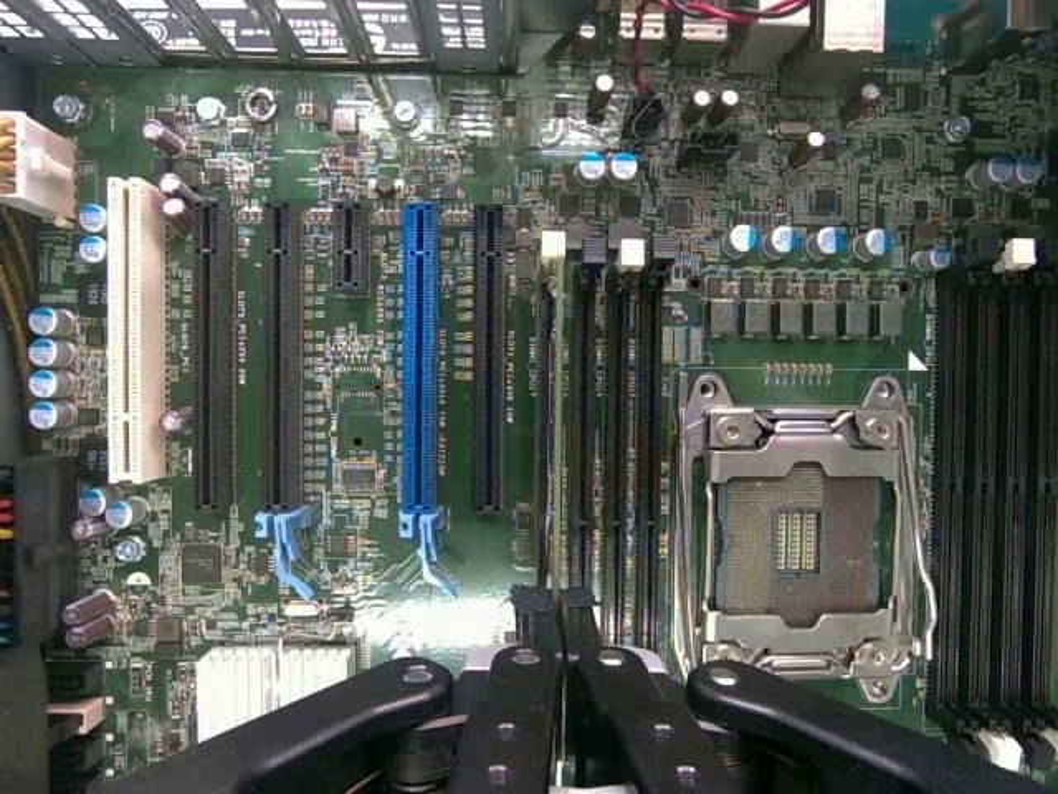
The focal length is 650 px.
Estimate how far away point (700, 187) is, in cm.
20.0
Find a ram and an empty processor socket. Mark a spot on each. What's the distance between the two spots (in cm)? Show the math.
Ram: pixel (561, 430), depth ≈ 19.4 cm
Empty processor socket: pixel (800, 530), depth ≈ 20.0 cm
Gap across the image ≈ 8.1 cm
Depth gap = 20.0 - 19.4 = 0.6 cm
Total distance = sqrt(gap across the image^2 + depth gap^2) = sqrt(8.1^2 + 0.6^2) = 8.1 cm
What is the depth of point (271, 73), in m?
0.195
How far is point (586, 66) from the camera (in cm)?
19.8
